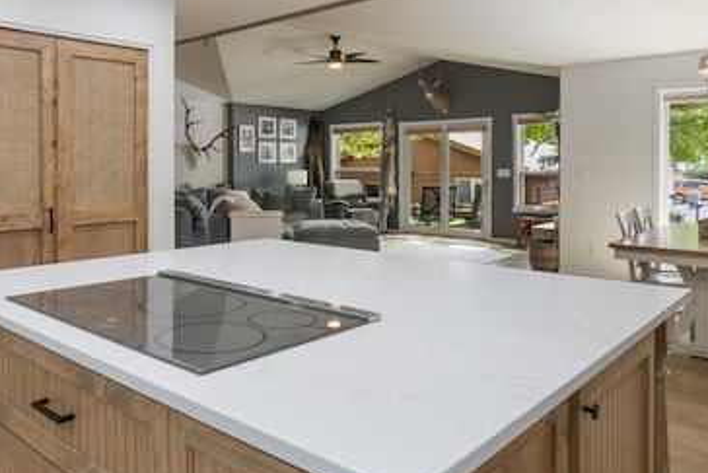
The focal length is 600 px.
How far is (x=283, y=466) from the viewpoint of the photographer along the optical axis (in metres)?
0.86

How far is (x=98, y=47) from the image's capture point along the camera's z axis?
3414mm

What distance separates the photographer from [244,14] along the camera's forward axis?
4455 millimetres

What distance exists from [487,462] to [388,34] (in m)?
6.08

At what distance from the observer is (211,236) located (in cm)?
757

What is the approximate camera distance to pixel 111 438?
1168 mm

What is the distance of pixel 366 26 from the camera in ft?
20.3

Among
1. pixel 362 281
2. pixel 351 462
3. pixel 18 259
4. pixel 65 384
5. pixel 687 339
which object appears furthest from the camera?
pixel 687 339

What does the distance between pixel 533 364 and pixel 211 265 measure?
4.24 ft

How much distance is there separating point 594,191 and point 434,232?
3.72m

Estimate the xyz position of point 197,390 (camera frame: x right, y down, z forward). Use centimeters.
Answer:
(-26, 25, 100)

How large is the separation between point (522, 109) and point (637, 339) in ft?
27.6

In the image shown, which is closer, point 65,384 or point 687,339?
point 65,384

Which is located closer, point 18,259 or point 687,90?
point 18,259

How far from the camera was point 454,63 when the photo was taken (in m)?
9.87

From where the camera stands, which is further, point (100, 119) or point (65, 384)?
point (100, 119)

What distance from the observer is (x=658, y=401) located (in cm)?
178

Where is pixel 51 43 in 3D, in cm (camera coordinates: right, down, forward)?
(-173, -110, 318)

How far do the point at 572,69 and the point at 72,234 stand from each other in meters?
5.85

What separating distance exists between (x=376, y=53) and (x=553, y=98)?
2694mm

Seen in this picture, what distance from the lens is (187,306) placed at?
1578 millimetres

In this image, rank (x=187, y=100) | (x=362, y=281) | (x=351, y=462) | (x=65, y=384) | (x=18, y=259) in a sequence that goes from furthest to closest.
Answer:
(x=187, y=100), (x=18, y=259), (x=362, y=281), (x=65, y=384), (x=351, y=462)

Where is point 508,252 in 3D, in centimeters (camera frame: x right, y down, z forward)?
(219, 18, 901)
